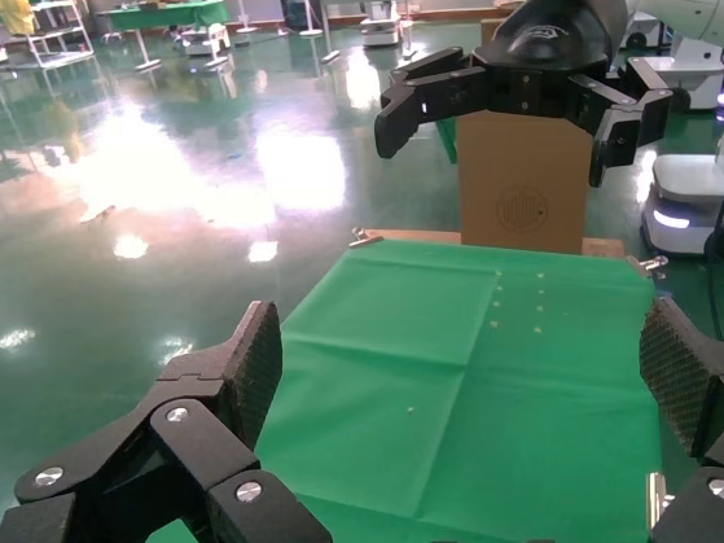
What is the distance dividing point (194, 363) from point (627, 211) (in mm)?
2673

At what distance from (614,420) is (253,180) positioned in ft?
9.039

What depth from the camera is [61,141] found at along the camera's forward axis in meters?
3.955

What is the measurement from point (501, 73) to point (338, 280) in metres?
0.711

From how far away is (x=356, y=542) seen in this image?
59.5cm

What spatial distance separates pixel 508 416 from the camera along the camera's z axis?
2.353 ft

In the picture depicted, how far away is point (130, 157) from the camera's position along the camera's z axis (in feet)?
11.911

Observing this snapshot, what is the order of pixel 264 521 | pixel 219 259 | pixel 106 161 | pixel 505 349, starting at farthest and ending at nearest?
pixel 106 161 → pixel 219 259 → pixel 505 349 → pixel 264 521

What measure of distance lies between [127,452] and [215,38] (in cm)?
620.3

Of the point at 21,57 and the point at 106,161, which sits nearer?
the point at 106,161

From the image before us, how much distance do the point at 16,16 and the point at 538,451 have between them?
6263mm

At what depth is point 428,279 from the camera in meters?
0.997

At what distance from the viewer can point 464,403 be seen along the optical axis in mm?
742

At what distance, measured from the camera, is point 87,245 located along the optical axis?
273.8cm

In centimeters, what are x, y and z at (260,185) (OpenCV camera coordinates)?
(-53.2, -45.8, 312.5)

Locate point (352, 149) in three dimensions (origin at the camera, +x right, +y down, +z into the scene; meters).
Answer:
(-0.045, -0.734, 3.458)

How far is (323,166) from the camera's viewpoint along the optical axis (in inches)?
129.44

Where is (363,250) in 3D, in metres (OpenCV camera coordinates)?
(0.005, -0.039, 1.085)

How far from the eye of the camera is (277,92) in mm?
4573

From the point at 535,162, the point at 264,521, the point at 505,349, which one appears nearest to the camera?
the point at 264,521

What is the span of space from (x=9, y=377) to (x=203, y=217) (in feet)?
3.743

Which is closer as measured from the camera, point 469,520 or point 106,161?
point 469,520

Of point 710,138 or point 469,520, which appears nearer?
point 469,520
